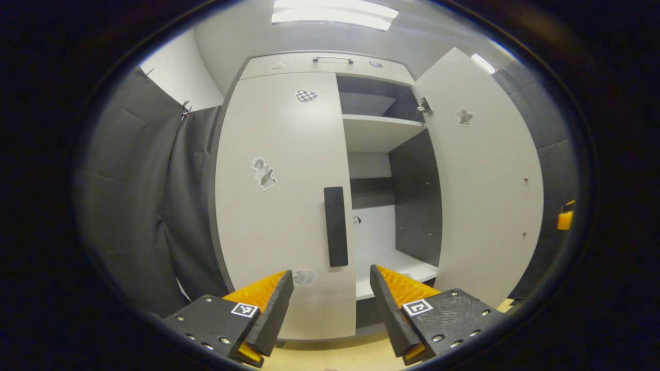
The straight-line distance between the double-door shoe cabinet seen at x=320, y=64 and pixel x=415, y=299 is 0.58 meters.
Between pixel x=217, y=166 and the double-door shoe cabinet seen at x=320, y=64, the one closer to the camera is pixel x=217, y=166.
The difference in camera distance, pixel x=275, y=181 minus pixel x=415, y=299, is 0.21 meters.
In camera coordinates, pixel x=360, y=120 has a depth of 0.36 meters.
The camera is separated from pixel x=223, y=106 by 0.30 meters.
